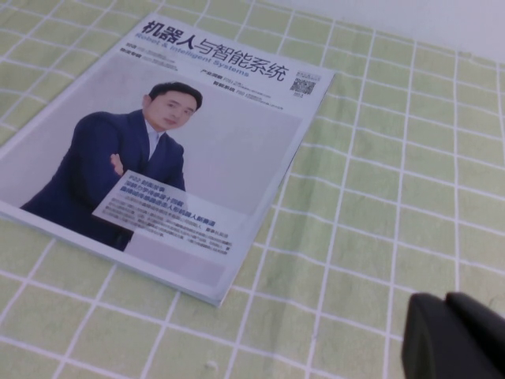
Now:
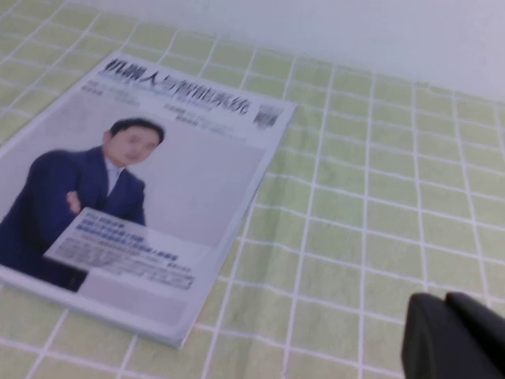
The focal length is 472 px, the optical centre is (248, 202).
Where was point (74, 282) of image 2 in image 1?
[121, 241]
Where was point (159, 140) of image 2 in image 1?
[197, 106]
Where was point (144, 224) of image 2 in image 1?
[183, 189]
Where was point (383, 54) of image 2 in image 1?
[427, 21]
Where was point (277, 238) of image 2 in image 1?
[311, 208]
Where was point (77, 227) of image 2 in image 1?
[121, 189]
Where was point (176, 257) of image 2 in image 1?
[214, 223]
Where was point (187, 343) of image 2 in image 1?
[224, 304]
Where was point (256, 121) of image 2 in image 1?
[293, 88]
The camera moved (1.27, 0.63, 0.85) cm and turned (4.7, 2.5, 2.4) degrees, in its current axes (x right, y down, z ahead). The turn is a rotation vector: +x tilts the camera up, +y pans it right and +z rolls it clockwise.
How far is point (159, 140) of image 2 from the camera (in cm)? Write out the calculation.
In image 1: (197, 106)
Lens distortion: small
With the camera's turn undone = (197, 106) rotated by (-4.7, -2.5, -2.4) degrees = (174, 148)
Shift in x = 174 - 159 = 15 px
Pixels from centre = 174 - 248 = -74 px
Depth = (focal length * move right - pixels from centre * move ahead) / shift = (472 * 1.27 - (-74) * 0.85) / 15 = (599.44 - (-62.9)) / 15 = 662.34 / 15 = 44.2 cm
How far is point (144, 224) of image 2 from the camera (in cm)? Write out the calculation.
In image 1: (183, 189)
Lens distortion: small
With the camera's turn undone = (183, 189) rotated by (-4.7, -2.5, -2.4) degrees = (162, 231)
Shift in x = 162 - 144 = 18 px
Pixels from centre = 162 - 248 = -86 px
Depth = (focal length * move right - pixels from centre * move ahead) / shift = (472 * 1.27 - (-86) * 0.85) / 18 = (599.44 - (-73.1)) / 18 = 672.54 / 18 = 37.4 cm
